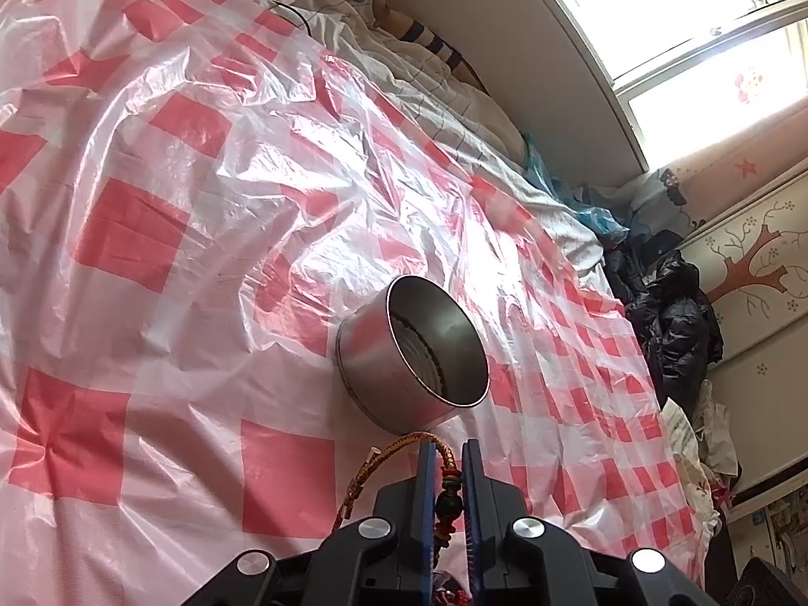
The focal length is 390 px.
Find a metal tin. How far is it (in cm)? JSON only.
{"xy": [419, 339], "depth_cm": 31.1}
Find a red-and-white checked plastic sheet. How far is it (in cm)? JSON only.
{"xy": [171, 198], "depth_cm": 16.9}
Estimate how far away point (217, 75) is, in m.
0.228
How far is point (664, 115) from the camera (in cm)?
113.9
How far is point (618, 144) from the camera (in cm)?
118.3
